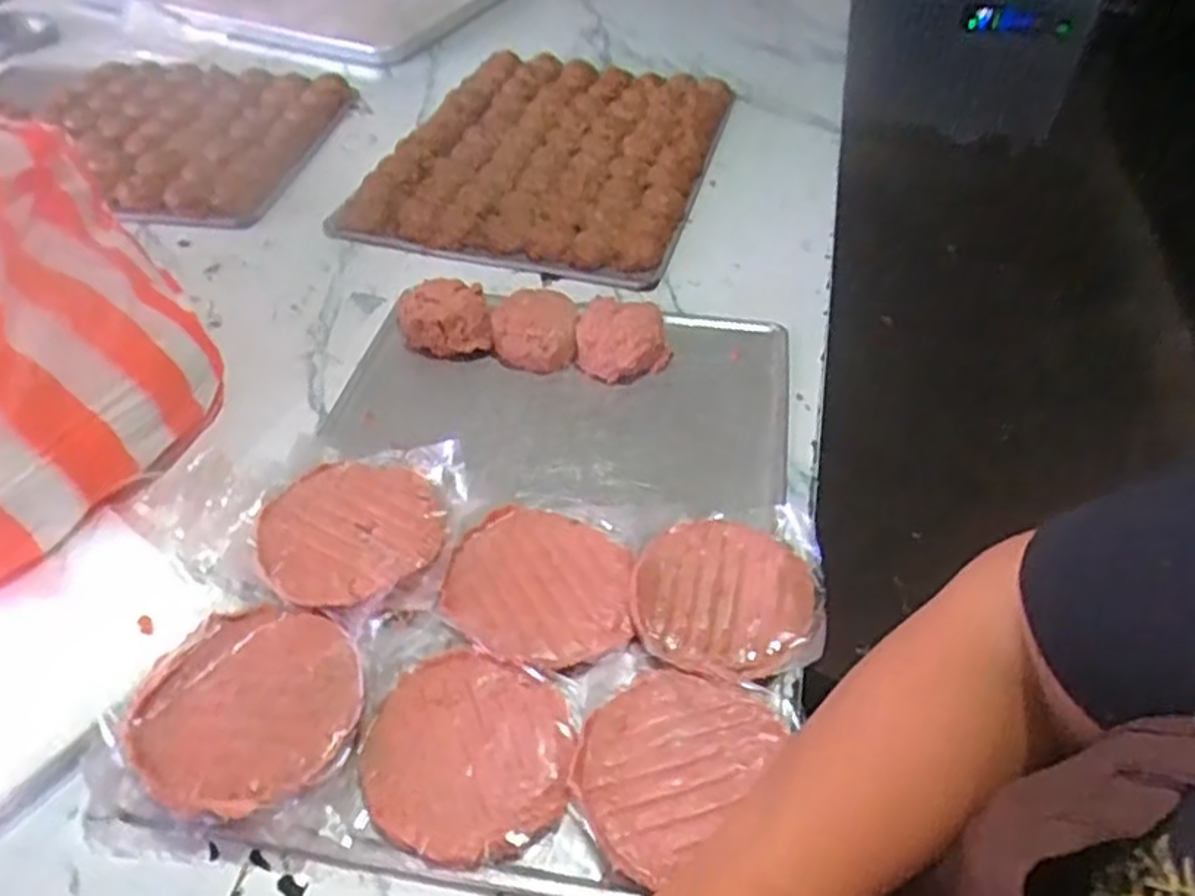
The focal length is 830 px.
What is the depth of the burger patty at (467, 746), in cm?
42.3
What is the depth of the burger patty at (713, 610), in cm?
48.3
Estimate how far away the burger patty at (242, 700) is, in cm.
42.0
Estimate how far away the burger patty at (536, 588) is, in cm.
48.5
